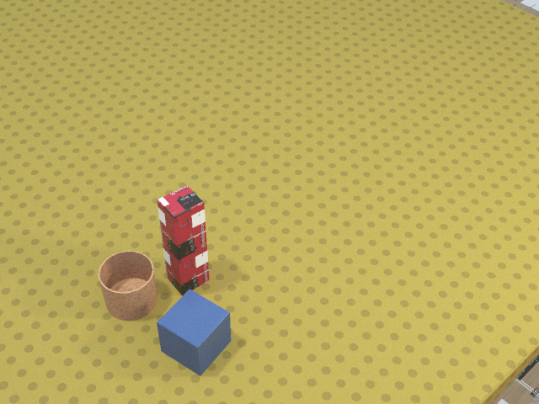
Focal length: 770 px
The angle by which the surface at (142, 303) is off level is 89°.
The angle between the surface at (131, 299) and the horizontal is 89°.
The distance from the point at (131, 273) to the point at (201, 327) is 108 mm.
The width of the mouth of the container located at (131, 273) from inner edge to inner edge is 43 mm.
